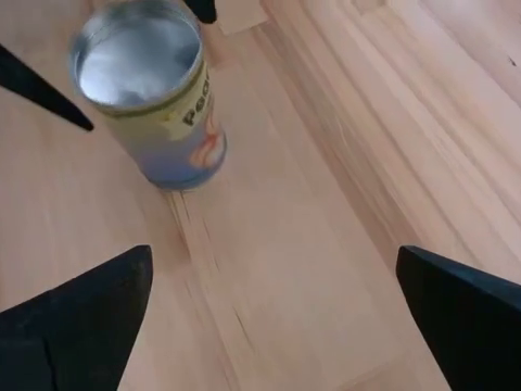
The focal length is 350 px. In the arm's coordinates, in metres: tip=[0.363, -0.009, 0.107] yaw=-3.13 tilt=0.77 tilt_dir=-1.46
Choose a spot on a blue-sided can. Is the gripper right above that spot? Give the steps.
Blue-sided can: pixel (139, 68)
Spot straight below the gripper: (283, 302)
Gap right in the image ≈ -0.065 m
Gap up in the image ≈ 0.099 m
Image right, in the arm's axes = (cos(yaw), sin(yaw)) = (cos(-3.13), sin(-3.13)) = (-1.000, -0.012)
Image up, in the arm's axes = (-sin(yaw), cos(yaw)) = (0.012, -1.000)
Move = gap right * image right + gap up * image up = -0.065 * (-1.000, -0.012) + 0.099 * (0.012, -1.000) = (0.066, -0.098) m
Target = tip + move = (0.363, -0.009) + (0.066, -0.098) = (0.429, -0.107) m
Distance to move = sqrt(0.066^2 + (-0.098)^2) = 0.118 m
Lined up (within 0.02 m)? 0.118 >= 0.02, so no
